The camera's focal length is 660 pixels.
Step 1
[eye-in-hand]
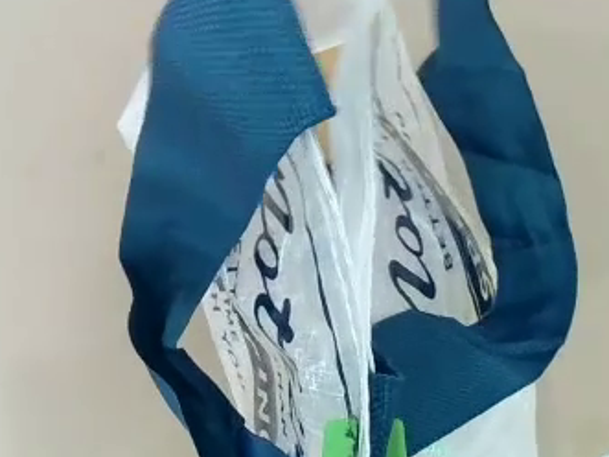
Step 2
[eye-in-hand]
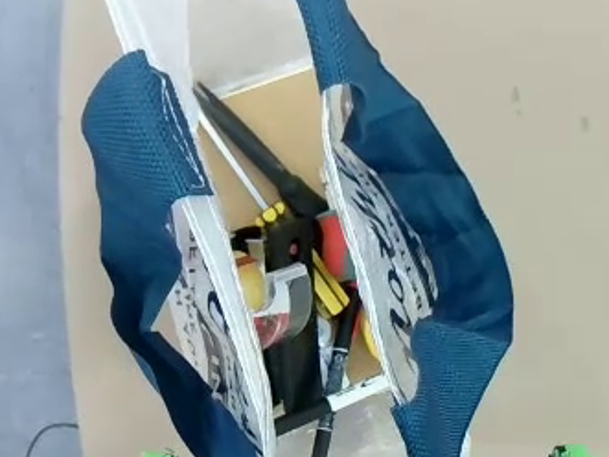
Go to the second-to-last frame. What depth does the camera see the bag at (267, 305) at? about 16.7 cm
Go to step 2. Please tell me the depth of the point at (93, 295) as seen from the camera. about 41.2 cm
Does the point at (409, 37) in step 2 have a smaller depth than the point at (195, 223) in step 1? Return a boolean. false
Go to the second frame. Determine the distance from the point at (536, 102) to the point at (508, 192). about 7.1 cm
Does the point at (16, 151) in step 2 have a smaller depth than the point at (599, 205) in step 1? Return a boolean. false
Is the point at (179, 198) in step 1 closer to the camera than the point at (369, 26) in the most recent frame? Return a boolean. true
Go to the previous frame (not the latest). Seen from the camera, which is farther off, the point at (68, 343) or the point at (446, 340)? the point at (68, 343)
